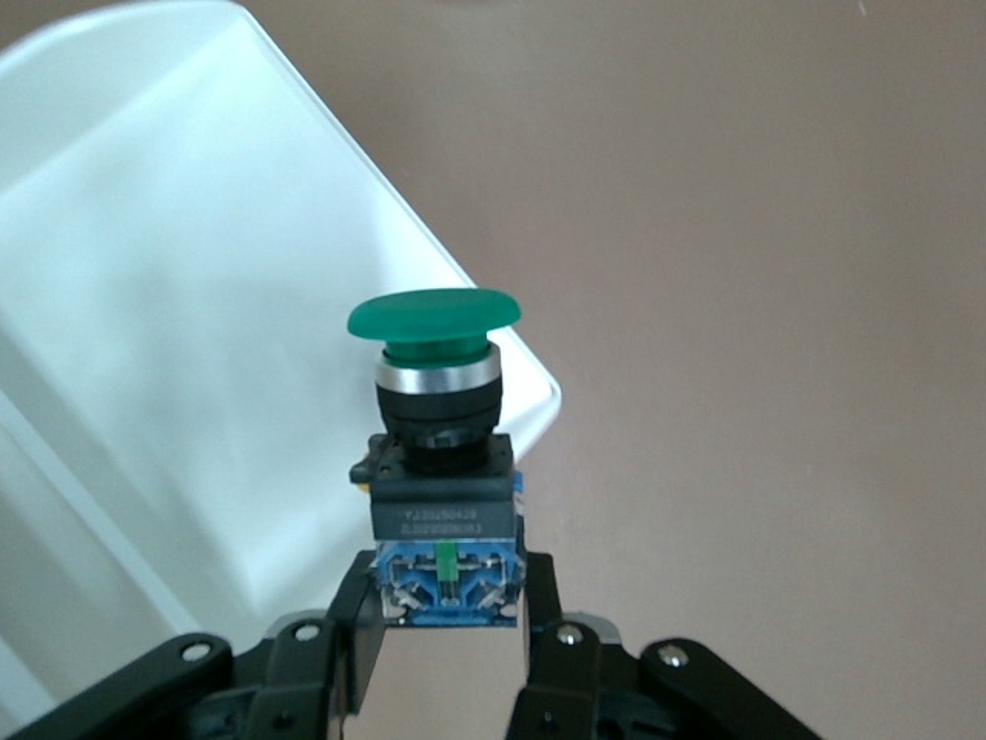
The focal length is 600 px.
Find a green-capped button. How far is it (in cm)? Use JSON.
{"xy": [436, 327], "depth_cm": 12.0}
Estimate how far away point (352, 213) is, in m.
0.31
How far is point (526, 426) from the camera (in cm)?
31.8
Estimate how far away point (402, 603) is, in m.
0.14
